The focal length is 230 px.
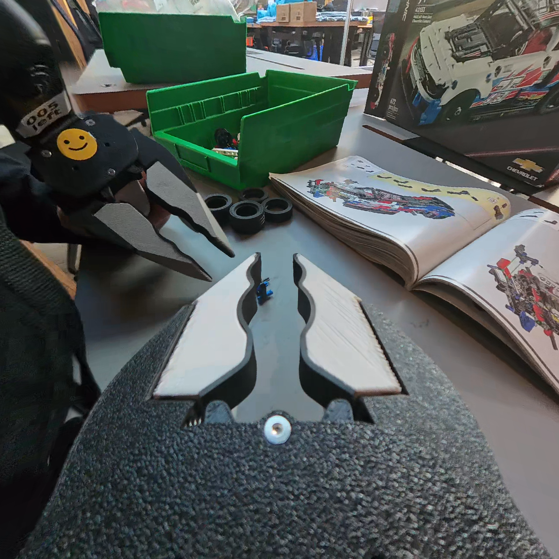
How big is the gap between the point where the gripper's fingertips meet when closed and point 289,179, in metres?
0.23

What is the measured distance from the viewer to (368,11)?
86.50 inches

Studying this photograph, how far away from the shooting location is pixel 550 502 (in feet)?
0.43

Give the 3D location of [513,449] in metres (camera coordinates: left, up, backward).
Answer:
(-0.145, -0.106, -0.146)

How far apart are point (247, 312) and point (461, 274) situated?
19.3 cm

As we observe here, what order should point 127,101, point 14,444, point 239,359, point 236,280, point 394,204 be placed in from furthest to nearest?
1. point 127,101
2. point 394,204
3. point 14,444
4. point 236,280
5. point 239,359

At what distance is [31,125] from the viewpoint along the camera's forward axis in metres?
0.16

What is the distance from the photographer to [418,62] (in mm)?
478

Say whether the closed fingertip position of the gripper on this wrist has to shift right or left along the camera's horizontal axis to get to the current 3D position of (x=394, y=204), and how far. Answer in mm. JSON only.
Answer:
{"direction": "right", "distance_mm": 141}

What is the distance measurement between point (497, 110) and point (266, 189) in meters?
0.40

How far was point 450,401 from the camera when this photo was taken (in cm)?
6.1

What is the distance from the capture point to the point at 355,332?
0.268 feet

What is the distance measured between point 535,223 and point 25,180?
0.51 meters

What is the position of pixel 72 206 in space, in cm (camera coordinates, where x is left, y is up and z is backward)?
(16.1, 5.7, -18.2)

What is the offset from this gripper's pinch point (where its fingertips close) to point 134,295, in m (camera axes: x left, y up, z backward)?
(0.141, -0.030, -0.076)

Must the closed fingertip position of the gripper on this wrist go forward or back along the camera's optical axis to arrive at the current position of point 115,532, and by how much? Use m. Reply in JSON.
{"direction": "back", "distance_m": 0.114}

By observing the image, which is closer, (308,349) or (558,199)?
(308,349)

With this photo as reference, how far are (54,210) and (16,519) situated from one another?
0.24 meters

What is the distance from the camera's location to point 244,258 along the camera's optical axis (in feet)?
0.86

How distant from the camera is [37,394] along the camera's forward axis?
147 millimetres

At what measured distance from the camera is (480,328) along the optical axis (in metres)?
0.20

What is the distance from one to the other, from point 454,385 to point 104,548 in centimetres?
20.8

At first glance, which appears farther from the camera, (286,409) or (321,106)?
(321,106)

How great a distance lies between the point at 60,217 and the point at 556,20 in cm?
64.0

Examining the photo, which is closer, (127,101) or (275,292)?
(275,292)

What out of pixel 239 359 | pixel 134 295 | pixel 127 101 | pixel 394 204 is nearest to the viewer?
pixel 239 359

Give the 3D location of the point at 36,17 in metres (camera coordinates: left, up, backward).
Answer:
(2.825, 3.049, -2.731)
